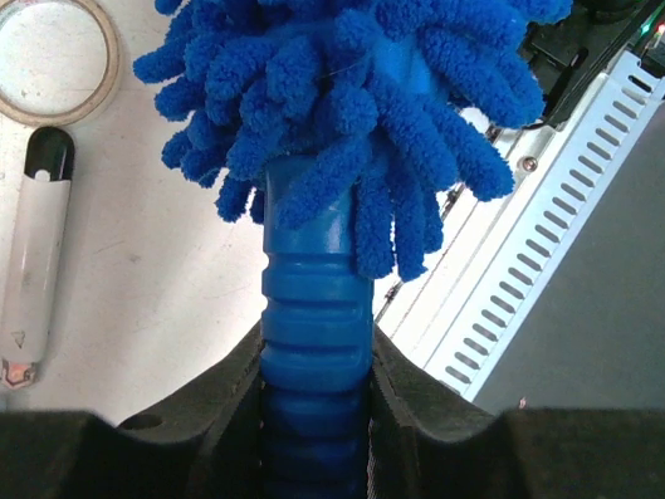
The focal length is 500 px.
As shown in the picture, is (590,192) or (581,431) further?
(590,192)

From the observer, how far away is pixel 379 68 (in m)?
0.093

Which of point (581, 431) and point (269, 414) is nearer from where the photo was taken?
point (581, 431)

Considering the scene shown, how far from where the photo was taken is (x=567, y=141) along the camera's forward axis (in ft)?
1.095

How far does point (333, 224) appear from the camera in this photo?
10.3 cm

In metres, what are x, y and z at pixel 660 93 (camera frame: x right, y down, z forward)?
(0.221, -0.105, 0.339)

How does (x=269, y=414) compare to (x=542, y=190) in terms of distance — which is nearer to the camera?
(x=269, y=414)

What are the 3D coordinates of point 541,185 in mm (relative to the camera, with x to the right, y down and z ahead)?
(138, -42, 332)

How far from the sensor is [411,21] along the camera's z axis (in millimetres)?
91

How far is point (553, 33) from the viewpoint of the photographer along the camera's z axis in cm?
32.4

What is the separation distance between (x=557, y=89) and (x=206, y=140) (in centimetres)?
28.9

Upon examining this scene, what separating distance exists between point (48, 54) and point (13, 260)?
135 millimetres

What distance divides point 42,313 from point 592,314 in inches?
14.01

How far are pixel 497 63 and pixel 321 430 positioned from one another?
8.2 cm

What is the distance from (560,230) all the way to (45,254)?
0.330 m

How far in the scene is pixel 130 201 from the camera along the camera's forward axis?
1.036 ft

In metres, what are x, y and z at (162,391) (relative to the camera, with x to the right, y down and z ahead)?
(-0.110, 0.092, 0.312)

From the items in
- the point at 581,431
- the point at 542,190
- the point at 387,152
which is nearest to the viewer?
the point at 581,431

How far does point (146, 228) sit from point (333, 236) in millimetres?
244

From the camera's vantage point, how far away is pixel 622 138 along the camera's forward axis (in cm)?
33.6

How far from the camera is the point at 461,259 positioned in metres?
0.327

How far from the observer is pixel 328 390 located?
10.2cm

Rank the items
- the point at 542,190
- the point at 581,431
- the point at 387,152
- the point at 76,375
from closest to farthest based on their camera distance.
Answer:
the point at 581,431 < the point at 387,152 < the point at 76,375 < the point at 542,190
